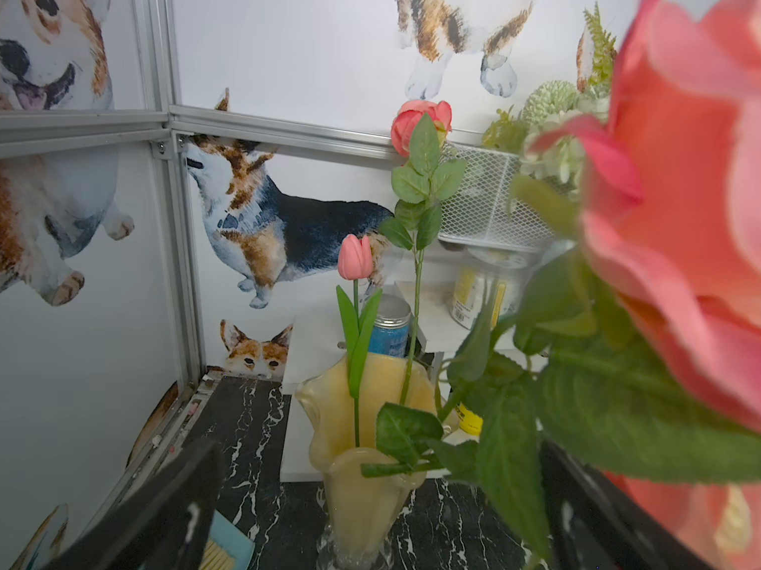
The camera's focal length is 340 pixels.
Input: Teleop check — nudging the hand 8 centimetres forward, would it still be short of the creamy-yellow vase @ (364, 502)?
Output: Yes.
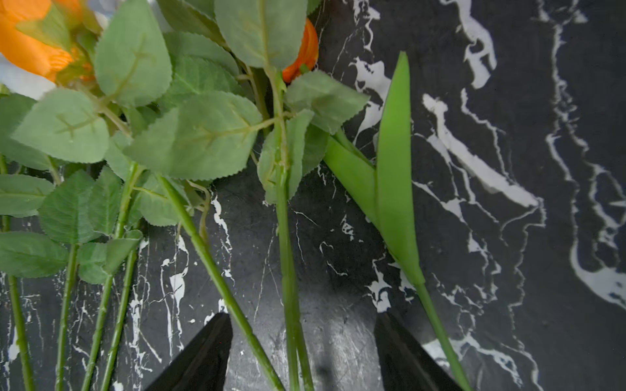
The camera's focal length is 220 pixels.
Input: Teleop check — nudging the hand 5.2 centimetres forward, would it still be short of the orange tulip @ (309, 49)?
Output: Yes.
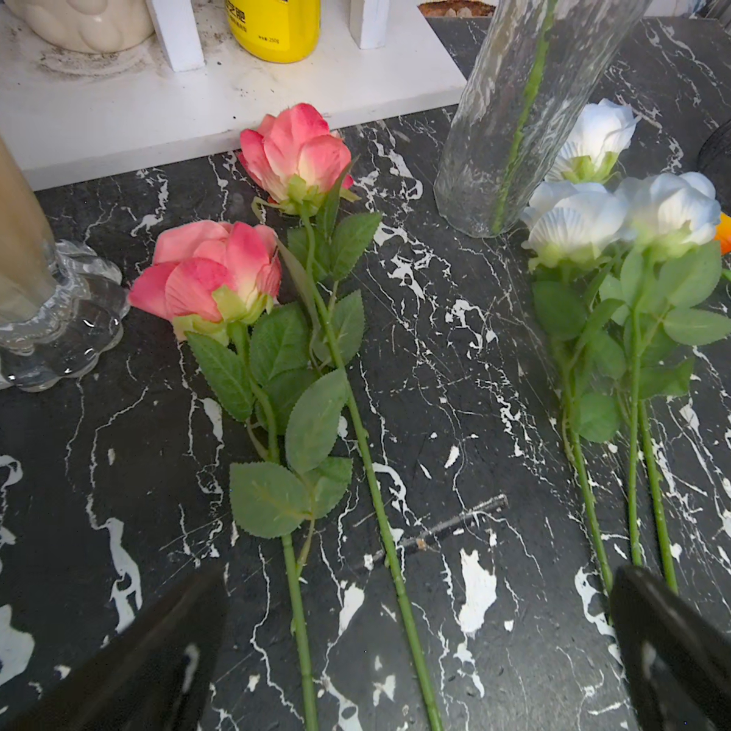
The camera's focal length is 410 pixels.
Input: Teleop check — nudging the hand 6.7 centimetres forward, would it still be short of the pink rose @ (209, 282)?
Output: Yes.
